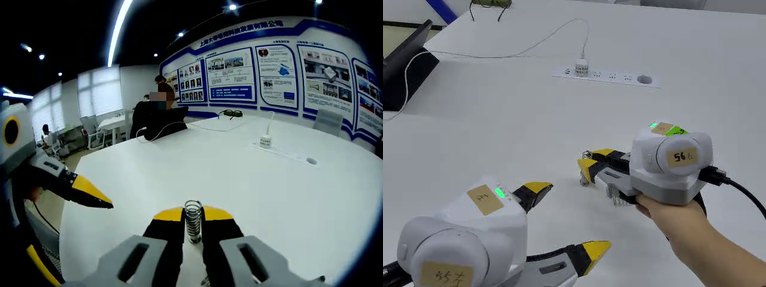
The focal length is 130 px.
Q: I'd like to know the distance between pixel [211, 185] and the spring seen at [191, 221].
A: About 5.3 in, straight-line.
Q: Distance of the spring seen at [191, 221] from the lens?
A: Looks like 4.2 in.
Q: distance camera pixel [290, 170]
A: I'd estimate 9.4 in.
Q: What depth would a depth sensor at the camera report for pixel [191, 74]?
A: It's 114.3 in away.
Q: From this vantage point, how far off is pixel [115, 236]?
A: Maybe 4.9 in.
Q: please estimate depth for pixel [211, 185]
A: 9.3 in or so.
